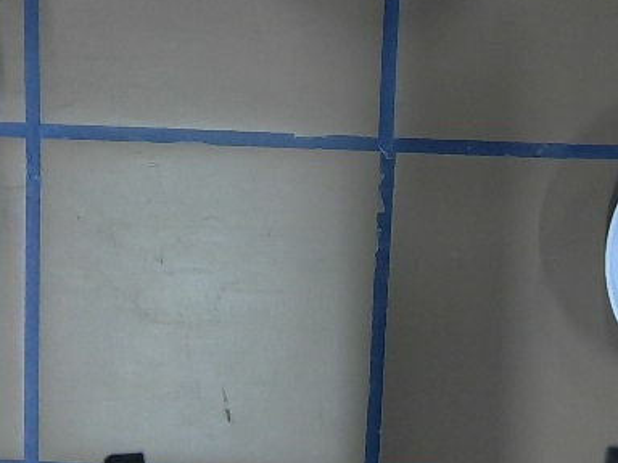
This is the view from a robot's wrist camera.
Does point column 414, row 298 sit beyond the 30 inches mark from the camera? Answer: No.
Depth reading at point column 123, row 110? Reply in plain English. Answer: The camera is 19.7 inches from point column 123, row 110.
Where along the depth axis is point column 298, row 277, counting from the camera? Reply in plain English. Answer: The camera is 20.3 inches from point column 298, row 277.
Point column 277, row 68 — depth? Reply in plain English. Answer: 19.5 inches.
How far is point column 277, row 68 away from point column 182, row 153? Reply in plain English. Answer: Straight line: 3.4 inches.
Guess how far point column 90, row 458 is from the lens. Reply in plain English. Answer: Close to 21.2 inches.
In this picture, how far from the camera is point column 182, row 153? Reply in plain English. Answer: Looks like 19.9 inches.
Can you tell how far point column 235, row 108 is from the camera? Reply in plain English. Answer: 19.7 inches from the camera.
